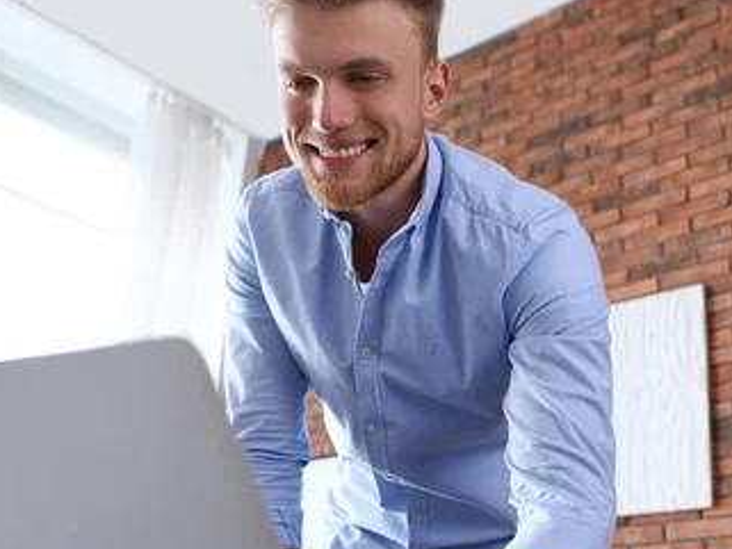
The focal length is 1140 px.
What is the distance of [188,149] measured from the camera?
5.26m

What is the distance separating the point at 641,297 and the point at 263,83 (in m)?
2.14

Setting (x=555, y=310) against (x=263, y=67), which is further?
(x=263, y=67)

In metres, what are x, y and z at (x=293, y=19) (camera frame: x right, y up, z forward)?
(-0.08, 0.28, 1.27)

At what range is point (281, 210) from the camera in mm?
1443

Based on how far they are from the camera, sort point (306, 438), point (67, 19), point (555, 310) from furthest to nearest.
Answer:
point (67, 19)
point (306, 438)
point (555, 310)

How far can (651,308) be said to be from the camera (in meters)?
3.77

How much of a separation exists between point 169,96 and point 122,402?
495 cm

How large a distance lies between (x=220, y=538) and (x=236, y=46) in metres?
4.65

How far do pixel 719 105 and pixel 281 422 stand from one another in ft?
9.35

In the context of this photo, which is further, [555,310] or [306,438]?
[306,438]

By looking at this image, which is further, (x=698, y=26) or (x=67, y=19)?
(x=67, y=19)

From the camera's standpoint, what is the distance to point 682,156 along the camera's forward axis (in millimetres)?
3884

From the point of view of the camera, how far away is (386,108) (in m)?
1.30

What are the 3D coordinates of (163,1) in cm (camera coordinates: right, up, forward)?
(-82, 110, 466)

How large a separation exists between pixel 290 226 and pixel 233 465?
1017mm

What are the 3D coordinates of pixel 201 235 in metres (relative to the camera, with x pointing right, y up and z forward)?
(-0.76, 0.18, 5.26)

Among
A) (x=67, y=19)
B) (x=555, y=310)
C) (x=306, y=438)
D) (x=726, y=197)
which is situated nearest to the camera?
(x=555, y=310)

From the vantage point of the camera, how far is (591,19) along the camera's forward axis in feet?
14.4

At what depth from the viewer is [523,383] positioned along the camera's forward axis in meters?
1.15

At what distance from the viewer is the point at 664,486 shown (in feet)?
11.7

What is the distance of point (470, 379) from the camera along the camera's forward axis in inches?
50.9

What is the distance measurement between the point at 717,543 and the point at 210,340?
8.49ft
